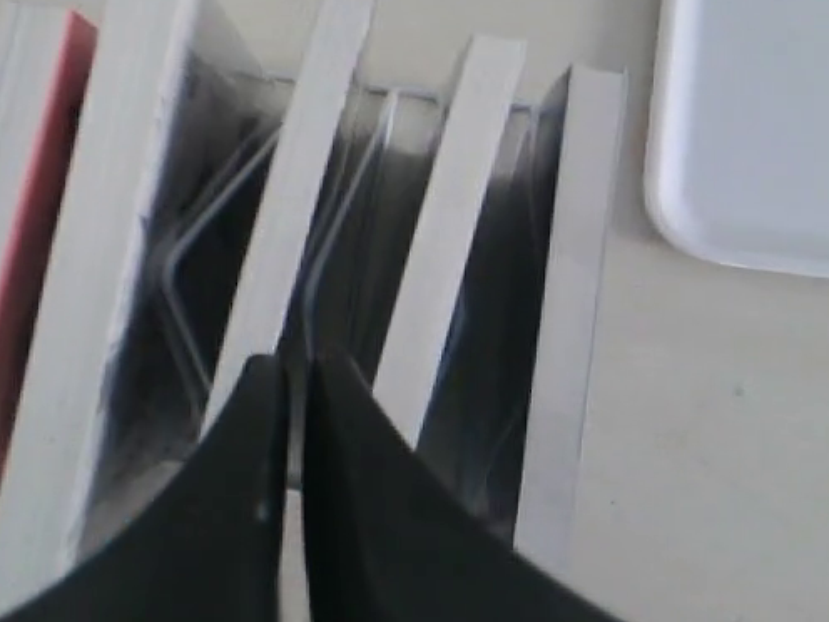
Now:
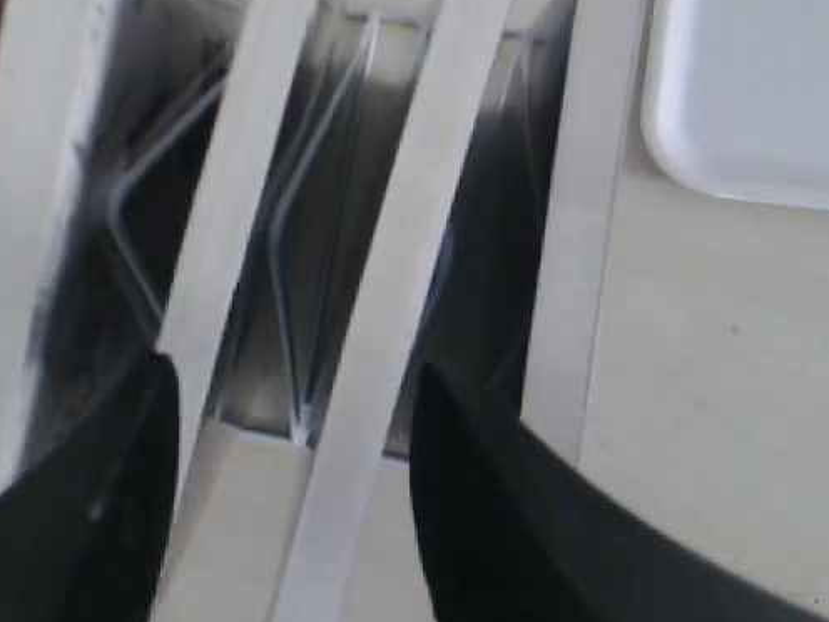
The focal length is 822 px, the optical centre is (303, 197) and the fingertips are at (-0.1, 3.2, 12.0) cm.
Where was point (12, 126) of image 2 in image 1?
[89, 203]
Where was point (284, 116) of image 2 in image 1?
[320, 192]
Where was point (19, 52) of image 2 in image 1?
[95, 139]
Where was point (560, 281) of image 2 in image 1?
[558, 332]
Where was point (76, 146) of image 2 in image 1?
[141, 218]
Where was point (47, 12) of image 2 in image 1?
[119, 104]
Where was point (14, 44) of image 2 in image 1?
[91, 132]
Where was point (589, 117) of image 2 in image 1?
[577, 196]
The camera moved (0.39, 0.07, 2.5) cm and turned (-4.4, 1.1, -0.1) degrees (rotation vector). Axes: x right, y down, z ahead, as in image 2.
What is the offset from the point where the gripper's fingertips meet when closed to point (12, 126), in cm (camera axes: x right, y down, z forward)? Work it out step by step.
In image 1: (89, 203)
Lens distortion: small
With the camera's turn undone = (89, 203) rotated by (4.4, -1.1, 0.1) degrees = (72, 139)
Parallax in x = 72 - 12 = 60 px
Pixels from centre = 72 - 303 = -231 px
Depth = (focal length × move right - pixels from centre × move ahead) / parallax = (822 × 0.39 - (-231) × 2.5) / 60 = (320.58 - (-577.5)) / 60 = 898.08 / 60 = 15.0 cm
Right of the camera = (x - centre x) × depth / focal length = (12 - 303) × 15.0 / 822 = -5.3 cm
Down from the camera = (y - centre y) × depth / focal length = (126 - 197) × 15.0 / 822 = -1.3 cm
Offset = (right, down, depth) - fingertips = (-5.3, -1.3, 15.0) - (-0.1, 3.2, 12.0) = (-5.2, -4.5, 3.0) cm
If I closed now, would that point be between the fingertips? no
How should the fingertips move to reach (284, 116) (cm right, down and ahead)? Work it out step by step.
In image 1: (320, 192)
Lens distortion: small
With the camera's turn undone = (320, 192) rotated by (4.4, -1.1, 0.1) degrees = (304, 129)
Parallax in x = 304 - 284 = 20 px
Pixels from centre = 304 - 303 = 1 px
Depth = (focal length × move right - pixels from centre × move ahead) / parallax = (822 × 0.39 - 1 × 2.5) / 20 = (320.58 - 2.5) / 20 = 318.08 / 20 = 15.9 cm
Right of the camera = (x - centre x) × depth / focal length = (284 - 303) × 15.9 / 822 = -0.4 cm
Down from the camera = (y - centre y) × depth / focal length = (116 - 197) × 15.9 / 822 = -1.6 cm
Offset = (right, down, depth) - fingertips = (-0.4, -1.6, 15.9) - (-0.1, 3.2, 12.0) = (-0.3, -4.8, 3.9) cm
If I closed now, would that point be between the fingertips? no
